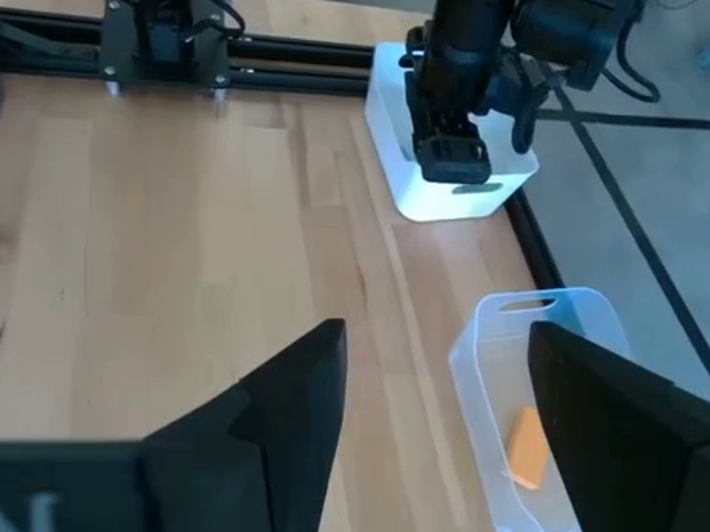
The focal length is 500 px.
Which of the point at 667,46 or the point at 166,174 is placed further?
the point at 667,46

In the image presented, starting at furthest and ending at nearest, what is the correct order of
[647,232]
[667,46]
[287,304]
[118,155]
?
[667,46]
[647,232]
[118,155]
[287,304]

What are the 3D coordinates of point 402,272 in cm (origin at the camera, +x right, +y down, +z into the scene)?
(4.8, 0.6, 49.5)

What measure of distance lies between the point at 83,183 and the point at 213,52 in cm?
19.8

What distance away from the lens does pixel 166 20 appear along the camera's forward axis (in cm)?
49.8

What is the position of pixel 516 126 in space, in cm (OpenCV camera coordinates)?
(14.6, -12.6, 44.0)

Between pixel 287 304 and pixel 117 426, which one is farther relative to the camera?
pixel 287 304

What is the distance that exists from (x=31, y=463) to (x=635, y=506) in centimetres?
7.1

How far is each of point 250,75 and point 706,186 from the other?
2294 millimetres

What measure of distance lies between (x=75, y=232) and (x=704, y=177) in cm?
253.1

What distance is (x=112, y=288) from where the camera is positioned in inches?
16.68

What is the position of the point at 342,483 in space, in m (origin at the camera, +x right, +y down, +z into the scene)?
(-0.009, 0.168, 0.381)

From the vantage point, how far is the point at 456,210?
53.0 cm

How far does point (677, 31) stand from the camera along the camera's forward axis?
110.59 inches

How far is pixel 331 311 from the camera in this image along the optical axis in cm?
45.6

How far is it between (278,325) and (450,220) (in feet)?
0.746

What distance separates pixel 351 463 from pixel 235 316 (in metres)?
0.157

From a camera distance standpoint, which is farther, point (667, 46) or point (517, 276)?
point (667, 46)

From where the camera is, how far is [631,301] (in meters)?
1.659

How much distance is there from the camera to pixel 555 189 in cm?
186.8

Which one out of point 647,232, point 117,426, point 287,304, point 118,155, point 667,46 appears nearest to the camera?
point 117,426

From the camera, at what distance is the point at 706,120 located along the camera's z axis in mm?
2391

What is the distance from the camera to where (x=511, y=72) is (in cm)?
42.4
